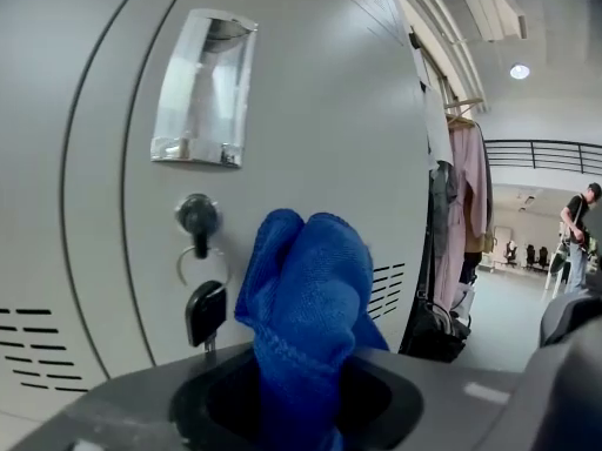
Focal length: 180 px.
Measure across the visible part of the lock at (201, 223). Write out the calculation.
Real size ≈ 1.7 cm
Endpoints: (186, 232), (219, 214)
Size in the image = √((219 − 186)² + (232 − 214)²) = 38 px
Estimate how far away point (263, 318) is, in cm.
7.9
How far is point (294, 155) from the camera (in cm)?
9.6
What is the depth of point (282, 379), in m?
0.068
